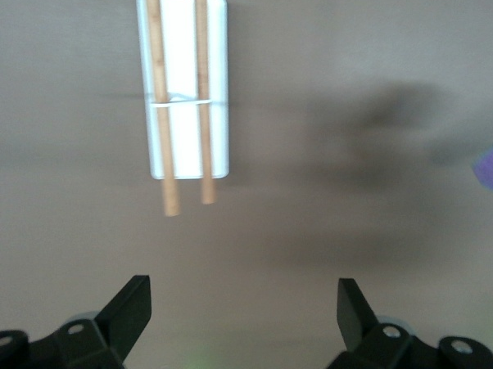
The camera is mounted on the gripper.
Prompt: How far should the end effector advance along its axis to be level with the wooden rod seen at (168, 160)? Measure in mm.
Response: 170

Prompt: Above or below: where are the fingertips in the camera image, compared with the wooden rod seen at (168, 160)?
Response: below

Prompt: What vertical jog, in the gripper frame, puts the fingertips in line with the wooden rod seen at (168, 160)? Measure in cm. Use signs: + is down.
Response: -6.4

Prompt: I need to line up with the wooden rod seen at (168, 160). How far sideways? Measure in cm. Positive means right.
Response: -8.9

